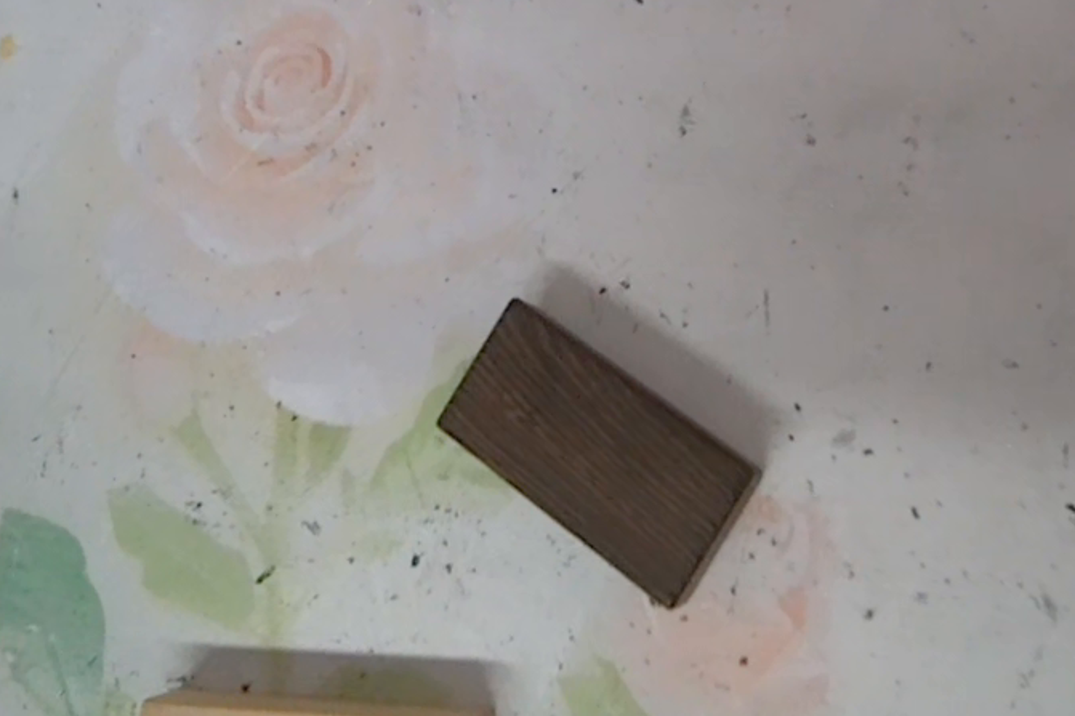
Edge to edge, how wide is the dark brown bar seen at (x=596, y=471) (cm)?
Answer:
roughly 3.0cm
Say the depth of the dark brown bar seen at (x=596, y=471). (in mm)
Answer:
roughly 209mm
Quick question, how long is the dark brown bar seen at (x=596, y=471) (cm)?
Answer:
roughly 6.0cm
